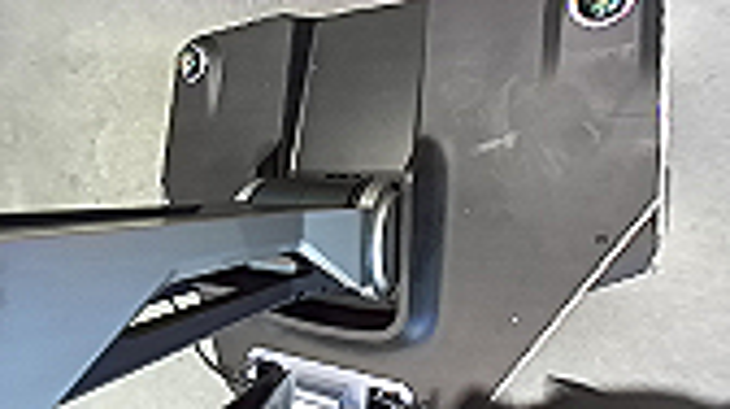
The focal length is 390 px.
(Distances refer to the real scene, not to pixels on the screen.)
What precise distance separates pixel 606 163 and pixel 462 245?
0.497ft

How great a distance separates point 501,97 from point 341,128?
0.684 feet

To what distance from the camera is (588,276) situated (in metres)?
0.355

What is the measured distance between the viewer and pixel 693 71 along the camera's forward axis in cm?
55.6

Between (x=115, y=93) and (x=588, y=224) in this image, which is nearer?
(x=588, y=224)

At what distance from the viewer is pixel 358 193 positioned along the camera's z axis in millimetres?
372

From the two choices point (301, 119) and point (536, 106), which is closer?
point (536, 106)

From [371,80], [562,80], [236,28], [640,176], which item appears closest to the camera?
[640,176]

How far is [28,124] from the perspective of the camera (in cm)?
130.7

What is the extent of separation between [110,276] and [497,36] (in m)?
0.405

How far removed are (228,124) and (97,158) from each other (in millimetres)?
816

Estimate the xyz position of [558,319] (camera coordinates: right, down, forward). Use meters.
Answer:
(0.178, 0.106, 0.360)

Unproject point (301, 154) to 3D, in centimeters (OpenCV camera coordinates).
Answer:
(-8.5, -6.9, 54.2)

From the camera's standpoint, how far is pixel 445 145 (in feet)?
1.371

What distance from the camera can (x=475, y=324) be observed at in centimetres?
38.7

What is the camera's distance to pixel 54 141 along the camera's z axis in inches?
48.78

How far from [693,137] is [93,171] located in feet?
4.559

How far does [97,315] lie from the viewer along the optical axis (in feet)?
0.540

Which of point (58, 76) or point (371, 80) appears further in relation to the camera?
point (58, 76)

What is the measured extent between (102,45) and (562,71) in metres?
1.241

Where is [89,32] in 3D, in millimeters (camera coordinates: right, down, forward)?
(-803, -503, 1145)

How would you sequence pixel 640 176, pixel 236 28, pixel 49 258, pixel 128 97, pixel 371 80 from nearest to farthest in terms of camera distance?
pixel 49 258 → pixel 640 176 → pixel 371 80 → pixel 236 28 → pixel 128 97

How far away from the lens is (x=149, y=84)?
3.420 feet
